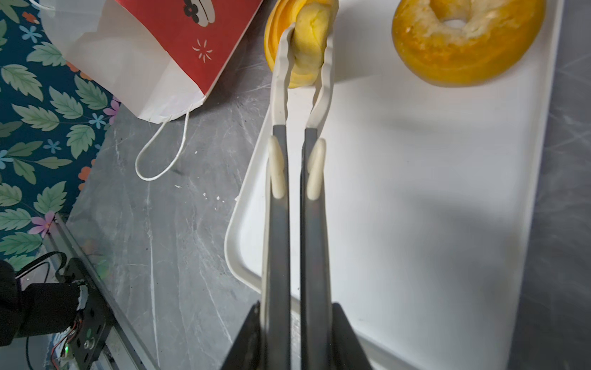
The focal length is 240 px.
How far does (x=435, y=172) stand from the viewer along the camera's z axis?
170 mm

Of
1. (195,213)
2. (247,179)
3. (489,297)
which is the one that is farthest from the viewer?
(195,213)

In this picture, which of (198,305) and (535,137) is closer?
(535,137)

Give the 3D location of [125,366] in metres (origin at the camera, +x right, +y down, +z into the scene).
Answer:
(-0.204, 0.204, 0.290)

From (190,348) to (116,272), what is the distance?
0.203m

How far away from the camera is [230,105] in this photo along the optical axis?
0.326 meters

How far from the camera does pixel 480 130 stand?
0.533ft

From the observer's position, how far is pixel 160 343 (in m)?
0.273

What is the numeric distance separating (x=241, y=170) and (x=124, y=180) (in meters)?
0.294

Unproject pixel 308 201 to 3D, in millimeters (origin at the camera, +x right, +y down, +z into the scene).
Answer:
(5, 5, 87)

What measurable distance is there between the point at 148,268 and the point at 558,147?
0.419m

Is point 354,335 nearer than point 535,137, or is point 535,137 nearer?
point 354,335

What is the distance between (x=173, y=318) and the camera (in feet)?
0.896

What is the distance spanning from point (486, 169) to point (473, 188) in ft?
0.046

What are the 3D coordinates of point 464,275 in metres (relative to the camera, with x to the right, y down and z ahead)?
(0.103, 0.051, 0.147)

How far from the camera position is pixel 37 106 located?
1.677 ft

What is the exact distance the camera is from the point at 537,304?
13.0 cm

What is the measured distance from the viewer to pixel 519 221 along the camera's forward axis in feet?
0.457

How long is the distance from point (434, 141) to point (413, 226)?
6.0cm

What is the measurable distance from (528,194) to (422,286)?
8.0 cm

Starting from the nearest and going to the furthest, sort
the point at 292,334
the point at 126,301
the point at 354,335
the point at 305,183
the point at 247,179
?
the point at 354,335 < the point at 305,183 < the point at 292,334 < the point at 247,179 < the point at 126,301

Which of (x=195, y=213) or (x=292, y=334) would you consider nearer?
(x=292, y=334)

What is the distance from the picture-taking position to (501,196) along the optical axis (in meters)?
0.147
